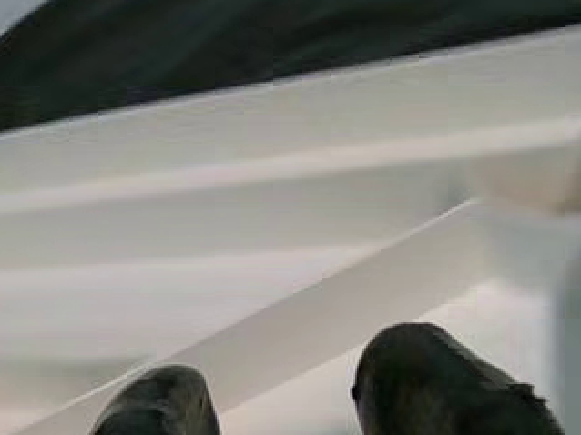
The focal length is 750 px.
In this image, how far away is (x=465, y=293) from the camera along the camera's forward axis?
212 mm

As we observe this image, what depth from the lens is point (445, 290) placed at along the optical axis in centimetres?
21.1

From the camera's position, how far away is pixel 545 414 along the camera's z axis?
0.075m

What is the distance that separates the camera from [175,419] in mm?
78

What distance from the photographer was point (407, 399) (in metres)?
0.086

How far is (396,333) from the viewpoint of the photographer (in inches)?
3.83

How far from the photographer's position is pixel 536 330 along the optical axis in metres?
0.198
